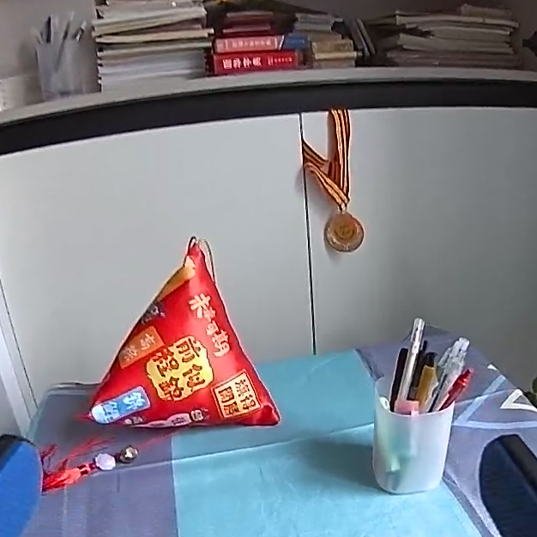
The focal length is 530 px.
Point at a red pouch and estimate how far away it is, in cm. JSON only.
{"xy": [180, 370], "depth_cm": 51.6}
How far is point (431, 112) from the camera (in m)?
0.82
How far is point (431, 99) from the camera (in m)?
0.83
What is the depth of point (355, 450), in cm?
51.5
